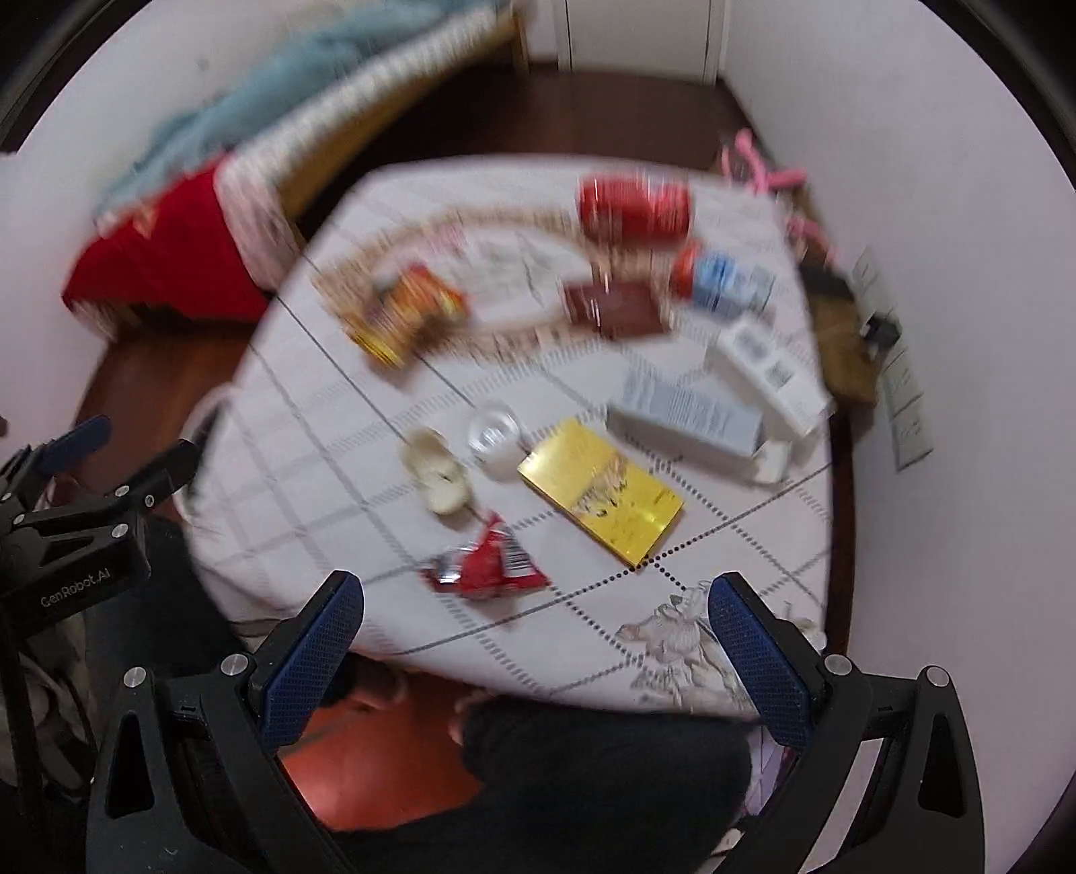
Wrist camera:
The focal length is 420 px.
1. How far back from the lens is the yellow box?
10.5 inches.
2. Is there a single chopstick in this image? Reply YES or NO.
NO.
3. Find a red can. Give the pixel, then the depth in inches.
(636, 204), 12.5 inches
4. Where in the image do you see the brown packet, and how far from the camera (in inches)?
(616, 310), 12.5 inches
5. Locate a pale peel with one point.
(438, 474)
